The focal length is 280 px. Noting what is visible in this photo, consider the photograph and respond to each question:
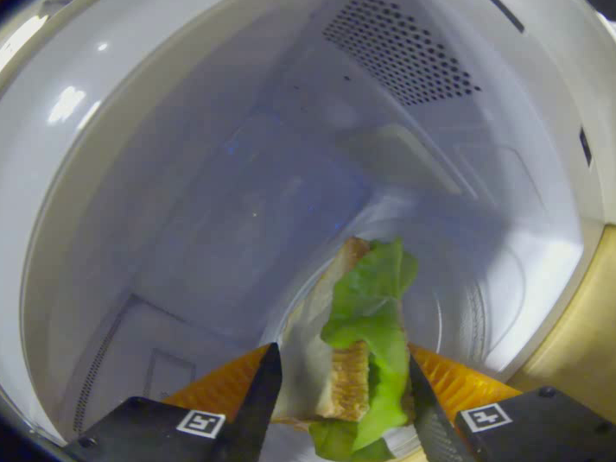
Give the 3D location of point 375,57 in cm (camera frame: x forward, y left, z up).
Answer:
(9.0, -2.5, 8.1)

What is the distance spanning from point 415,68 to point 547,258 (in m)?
0.126

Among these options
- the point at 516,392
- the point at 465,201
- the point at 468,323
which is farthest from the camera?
the point at 465,201

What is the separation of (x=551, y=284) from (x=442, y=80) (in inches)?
4.84

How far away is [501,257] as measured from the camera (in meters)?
0.133

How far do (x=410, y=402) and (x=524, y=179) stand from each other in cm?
11.7

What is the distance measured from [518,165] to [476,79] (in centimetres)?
4.8

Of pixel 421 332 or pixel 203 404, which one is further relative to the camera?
pixel 421 332

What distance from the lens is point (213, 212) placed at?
0.272 m

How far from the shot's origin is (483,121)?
8.3 cm

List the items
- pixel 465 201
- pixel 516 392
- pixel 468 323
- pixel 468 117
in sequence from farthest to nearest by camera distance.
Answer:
1. pixel 465 201
2. pixel 468 323
3. pixel 468 117
4. pixel 516 392

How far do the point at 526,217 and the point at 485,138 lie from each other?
0.204ft

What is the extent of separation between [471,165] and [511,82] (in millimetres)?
66

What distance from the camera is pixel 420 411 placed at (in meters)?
0.075

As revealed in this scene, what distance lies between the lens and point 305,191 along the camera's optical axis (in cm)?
28.7

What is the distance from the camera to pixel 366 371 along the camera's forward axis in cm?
8.5

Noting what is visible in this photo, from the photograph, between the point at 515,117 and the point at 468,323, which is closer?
the point at 515,117

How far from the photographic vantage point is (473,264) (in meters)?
0.146

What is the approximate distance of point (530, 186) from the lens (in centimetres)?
9.4

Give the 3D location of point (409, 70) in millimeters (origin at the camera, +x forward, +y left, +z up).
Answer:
(86, -37, 71)

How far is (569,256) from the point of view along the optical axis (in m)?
0.096

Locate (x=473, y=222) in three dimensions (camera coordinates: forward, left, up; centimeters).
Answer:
(16.0, -10.9, 0.6)

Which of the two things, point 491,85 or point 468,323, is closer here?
point 491,85
